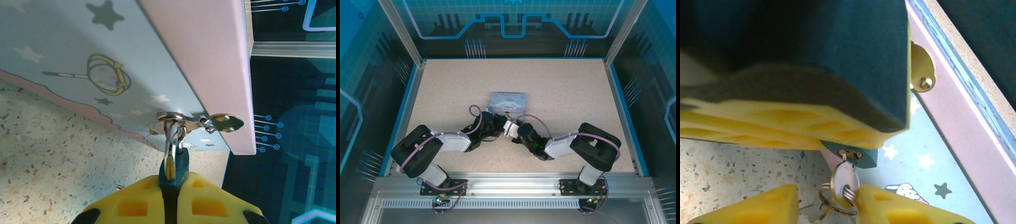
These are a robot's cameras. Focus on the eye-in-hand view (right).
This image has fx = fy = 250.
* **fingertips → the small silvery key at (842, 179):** 0.7 in.
